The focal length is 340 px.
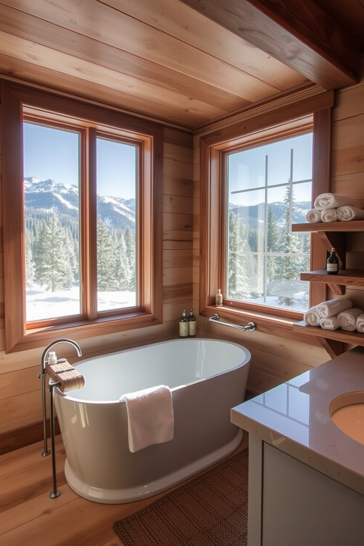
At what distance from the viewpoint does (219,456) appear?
2.07 m

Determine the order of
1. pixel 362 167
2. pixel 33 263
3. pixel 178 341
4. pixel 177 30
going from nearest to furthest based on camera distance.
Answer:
pixel 177 30, pixel 362 167, pixel 33 263, pixel 178 341

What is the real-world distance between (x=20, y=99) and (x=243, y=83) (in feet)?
4.49

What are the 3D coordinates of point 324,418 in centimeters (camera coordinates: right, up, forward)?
(43, -44, 104)

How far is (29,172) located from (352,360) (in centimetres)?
221

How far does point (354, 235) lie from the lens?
189 centimetres

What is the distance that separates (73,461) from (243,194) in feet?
7.13

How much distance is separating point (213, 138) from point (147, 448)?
229 centimetres

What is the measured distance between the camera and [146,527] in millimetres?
1586

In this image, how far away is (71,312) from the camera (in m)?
2.50

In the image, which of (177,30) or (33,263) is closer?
(177,30)

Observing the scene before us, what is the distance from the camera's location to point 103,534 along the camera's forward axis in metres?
1.56

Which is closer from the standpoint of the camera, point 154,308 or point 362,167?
point 362,167

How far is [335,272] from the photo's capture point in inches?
69.0

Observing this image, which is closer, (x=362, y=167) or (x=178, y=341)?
(x=362, y=167)

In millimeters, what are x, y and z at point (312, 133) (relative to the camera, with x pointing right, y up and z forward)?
(858, 918, 2238)

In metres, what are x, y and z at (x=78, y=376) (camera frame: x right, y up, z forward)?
(-0.56, -0.56, 1.83)

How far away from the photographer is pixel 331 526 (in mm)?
845

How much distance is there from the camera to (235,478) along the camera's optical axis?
1922 mm

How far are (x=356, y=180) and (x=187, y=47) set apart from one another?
45.2 inches

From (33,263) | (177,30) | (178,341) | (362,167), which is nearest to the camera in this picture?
(177,30)

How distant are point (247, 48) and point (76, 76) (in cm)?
101

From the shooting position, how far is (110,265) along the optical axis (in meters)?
2.67
